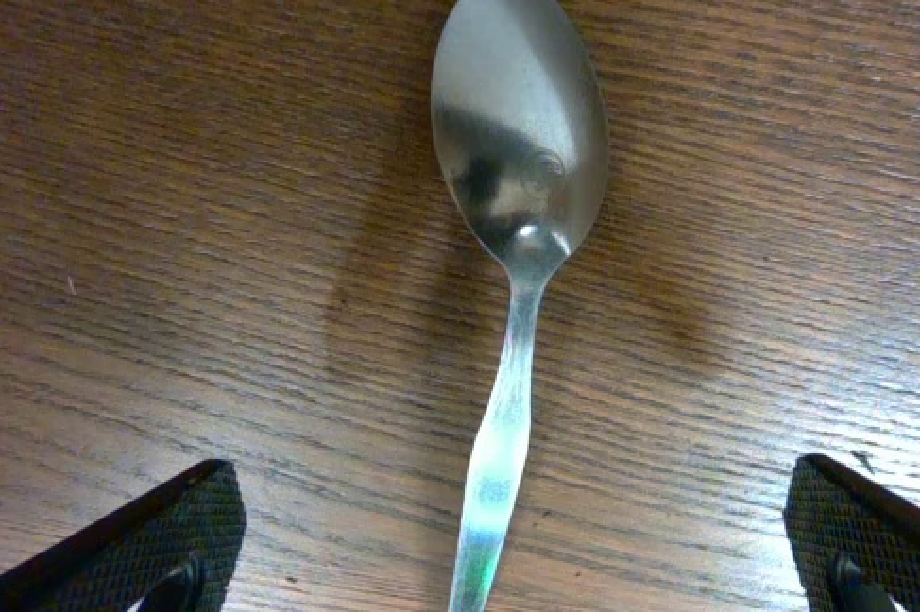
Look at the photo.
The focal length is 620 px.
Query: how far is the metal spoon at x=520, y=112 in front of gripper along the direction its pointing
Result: approx. 1.9 cm
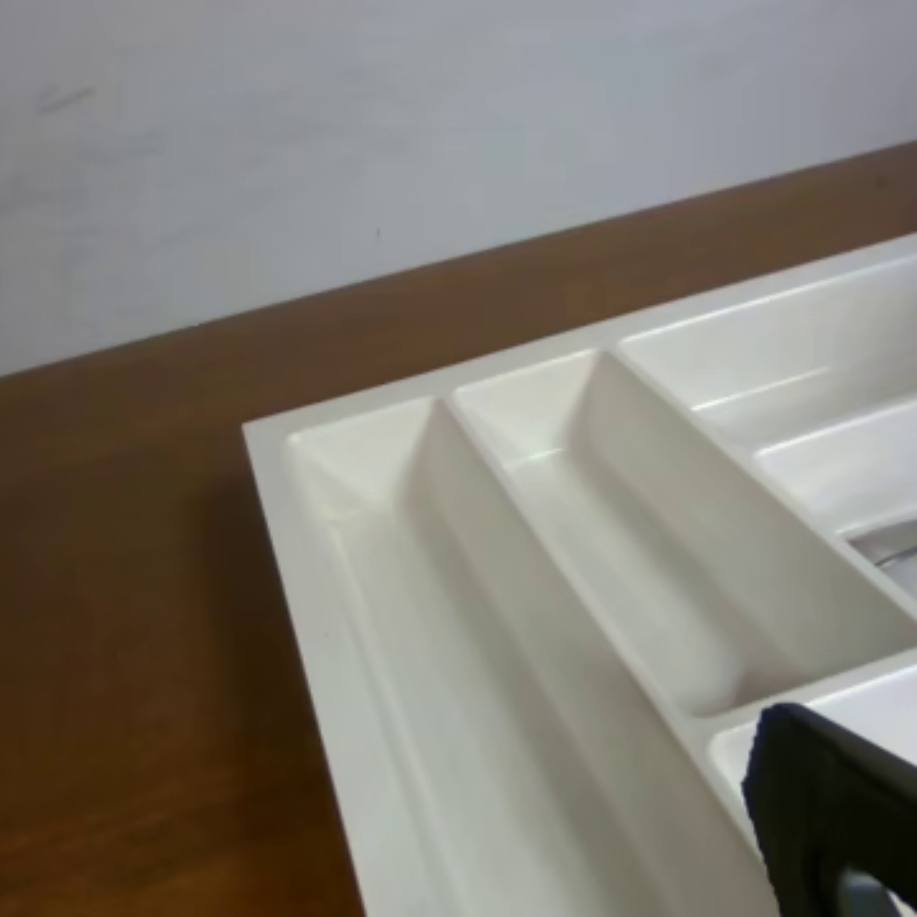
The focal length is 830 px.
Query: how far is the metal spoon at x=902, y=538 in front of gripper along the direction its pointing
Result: approx. 20.1 cm
